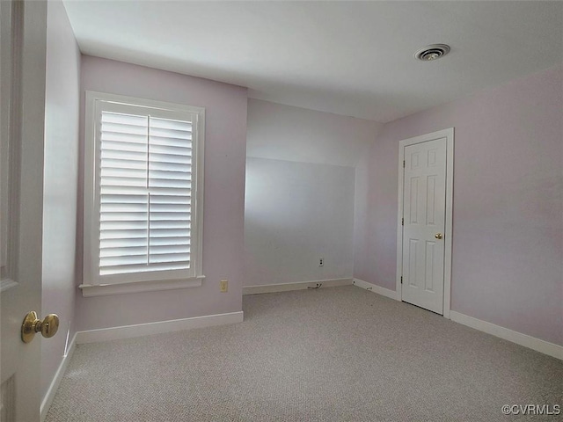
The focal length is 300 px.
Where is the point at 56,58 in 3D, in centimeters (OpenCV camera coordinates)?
(-133, -91, 178)

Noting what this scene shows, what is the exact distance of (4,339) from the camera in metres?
0.58

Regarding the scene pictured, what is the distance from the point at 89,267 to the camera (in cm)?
249

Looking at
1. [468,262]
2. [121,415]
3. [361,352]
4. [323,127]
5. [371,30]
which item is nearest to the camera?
[121,415]

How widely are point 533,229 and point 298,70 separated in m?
2.52

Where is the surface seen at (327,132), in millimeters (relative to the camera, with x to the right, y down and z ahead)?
(643, -1097, 4184)

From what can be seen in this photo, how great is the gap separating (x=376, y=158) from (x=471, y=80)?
175 cm

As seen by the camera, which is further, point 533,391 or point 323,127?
point 323,127

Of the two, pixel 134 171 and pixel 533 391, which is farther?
pixel 134 171

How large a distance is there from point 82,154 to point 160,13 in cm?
128

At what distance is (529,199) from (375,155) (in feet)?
6.90

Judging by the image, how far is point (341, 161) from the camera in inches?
185

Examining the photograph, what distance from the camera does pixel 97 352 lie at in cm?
240

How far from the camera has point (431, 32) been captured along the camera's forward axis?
81.8 inches

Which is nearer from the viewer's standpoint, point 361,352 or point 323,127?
point 361,352

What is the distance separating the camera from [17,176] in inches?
25.0

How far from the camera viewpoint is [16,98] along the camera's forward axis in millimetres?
630

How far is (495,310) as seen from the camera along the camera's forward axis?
2924 millimetres

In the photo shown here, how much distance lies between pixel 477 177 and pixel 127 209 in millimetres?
3402

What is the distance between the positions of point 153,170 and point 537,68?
3.41 metres

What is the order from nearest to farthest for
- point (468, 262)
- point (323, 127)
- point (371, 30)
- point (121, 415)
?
point (121, 415), point (371, 30), point (468, 262), point (323, 127)

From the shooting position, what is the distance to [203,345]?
2.54 meters

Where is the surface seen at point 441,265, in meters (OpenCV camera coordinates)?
(1.84, 0.62, 3.45)
